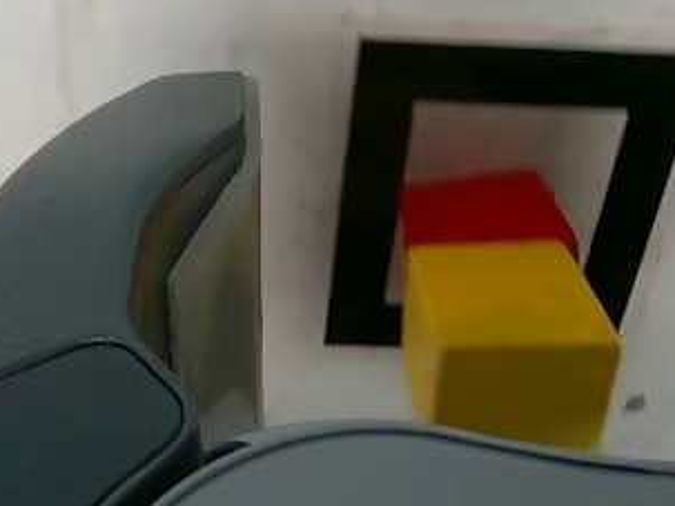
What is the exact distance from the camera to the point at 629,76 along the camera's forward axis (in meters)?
0.248

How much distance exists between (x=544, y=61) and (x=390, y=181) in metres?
0.054

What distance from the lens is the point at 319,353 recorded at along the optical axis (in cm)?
29.1

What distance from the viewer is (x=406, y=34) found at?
9.19 inches

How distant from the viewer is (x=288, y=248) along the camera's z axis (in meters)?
0.267

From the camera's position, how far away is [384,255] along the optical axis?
27.3 centimetres

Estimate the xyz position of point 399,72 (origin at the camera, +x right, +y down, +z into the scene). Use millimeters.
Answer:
(17, -50, 240)

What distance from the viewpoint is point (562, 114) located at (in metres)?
0.252

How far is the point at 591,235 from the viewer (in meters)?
0.276

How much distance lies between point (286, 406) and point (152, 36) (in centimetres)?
13.9

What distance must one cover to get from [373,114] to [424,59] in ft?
0.068

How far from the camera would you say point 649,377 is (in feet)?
1.019

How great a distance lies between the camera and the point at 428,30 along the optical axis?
23.4 cm

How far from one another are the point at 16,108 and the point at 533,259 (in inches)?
5.67

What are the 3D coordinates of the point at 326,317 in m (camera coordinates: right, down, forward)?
(-0.004, 0.020, 0.284)

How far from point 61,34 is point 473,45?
111 mm

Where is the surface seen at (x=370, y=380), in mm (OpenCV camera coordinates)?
(10, 42, 300)

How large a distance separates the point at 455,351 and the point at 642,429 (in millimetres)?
155
